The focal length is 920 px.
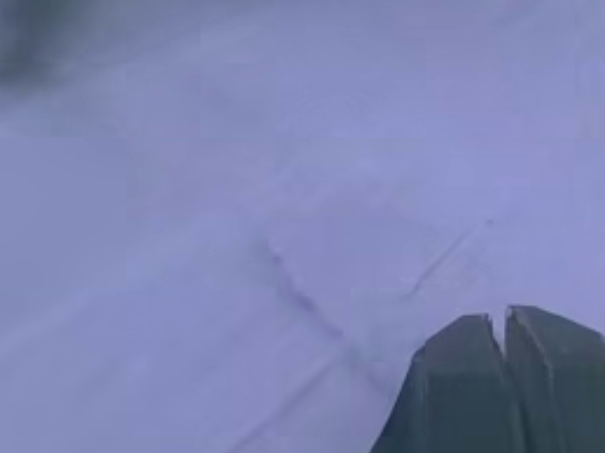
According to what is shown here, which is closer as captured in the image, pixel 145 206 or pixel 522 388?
pixel 522 388

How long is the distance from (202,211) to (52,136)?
0.024 metres

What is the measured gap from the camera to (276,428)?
9.9 centimetres

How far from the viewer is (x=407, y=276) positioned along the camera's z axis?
4.30 inches

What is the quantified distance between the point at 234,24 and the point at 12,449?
0.221 feet

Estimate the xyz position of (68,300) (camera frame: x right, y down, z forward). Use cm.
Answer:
(-2.6, 0.8, 10.8)

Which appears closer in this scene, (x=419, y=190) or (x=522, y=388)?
(x=522, y=388)

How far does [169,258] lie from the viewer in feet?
0.368

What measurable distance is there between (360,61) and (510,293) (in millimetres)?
44

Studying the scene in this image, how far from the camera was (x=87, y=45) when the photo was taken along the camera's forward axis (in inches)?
5.24

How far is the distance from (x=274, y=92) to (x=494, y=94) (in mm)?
30

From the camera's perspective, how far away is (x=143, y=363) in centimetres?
10.4

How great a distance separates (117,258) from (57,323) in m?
0.011

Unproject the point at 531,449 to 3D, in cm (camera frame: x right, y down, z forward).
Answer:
(1.7, 1.7, 6.8)

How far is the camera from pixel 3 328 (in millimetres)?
106

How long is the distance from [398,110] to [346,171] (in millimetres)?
13

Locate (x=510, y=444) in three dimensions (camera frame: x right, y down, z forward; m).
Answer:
(0.016, 0.016, 0.067)

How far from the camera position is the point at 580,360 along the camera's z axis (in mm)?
74

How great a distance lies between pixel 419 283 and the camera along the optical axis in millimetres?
108

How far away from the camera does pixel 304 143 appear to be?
123mm
